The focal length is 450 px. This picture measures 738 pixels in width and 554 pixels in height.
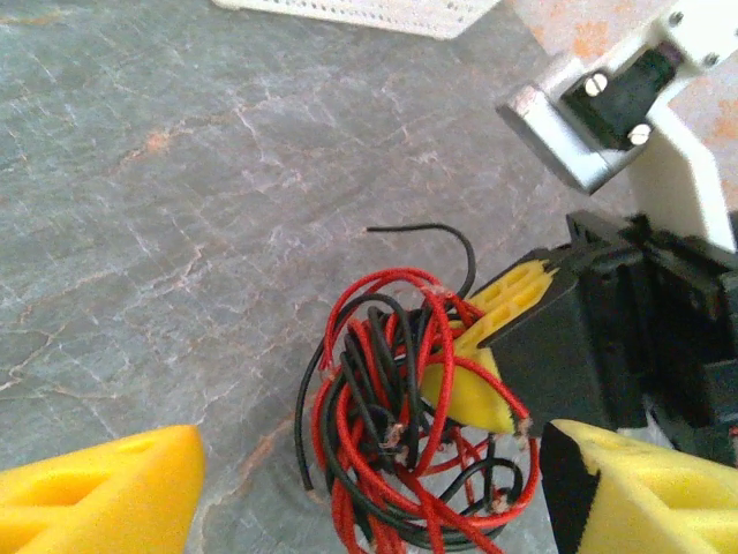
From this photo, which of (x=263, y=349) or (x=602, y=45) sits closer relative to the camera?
(x=263, y=349)

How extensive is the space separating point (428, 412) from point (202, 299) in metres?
0.125

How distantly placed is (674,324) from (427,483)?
5.64 inches

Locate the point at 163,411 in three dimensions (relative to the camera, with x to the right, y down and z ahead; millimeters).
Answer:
(-85, 57, 192)

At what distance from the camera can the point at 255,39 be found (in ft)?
1.121

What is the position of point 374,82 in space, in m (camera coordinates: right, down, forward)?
(0.009, -0.167, 0.387)

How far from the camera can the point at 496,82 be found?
0.501m

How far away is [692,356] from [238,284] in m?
0.194

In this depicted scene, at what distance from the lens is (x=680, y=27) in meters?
0.117

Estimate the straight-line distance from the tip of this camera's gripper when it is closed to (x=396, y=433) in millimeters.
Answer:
54

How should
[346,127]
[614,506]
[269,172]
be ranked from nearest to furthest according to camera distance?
[614,506] < [269,172] < [346,127]

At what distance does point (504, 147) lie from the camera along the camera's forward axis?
0.437m

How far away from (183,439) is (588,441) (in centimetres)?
7.5

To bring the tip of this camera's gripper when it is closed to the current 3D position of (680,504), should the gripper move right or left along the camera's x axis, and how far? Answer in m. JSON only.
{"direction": "right", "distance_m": 0.049}

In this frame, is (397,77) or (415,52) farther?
(415,52)

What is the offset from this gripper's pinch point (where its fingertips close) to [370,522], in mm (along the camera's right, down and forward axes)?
(1, 47, 58)

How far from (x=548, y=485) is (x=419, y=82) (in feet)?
1.318

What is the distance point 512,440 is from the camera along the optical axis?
10.06 inches

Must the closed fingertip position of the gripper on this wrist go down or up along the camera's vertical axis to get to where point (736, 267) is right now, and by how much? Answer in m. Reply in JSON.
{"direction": "up", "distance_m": 0.037}

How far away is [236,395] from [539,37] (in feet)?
2.360

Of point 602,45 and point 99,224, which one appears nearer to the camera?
point 99,224

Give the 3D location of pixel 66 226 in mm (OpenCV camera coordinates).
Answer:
(-139, -24, 210)

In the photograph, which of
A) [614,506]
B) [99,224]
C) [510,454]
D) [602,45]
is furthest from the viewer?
[602,45]

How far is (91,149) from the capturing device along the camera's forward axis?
0.772 feet

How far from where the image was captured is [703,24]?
0.383 ft

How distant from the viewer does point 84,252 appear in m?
0.209

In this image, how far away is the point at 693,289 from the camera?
0.119m
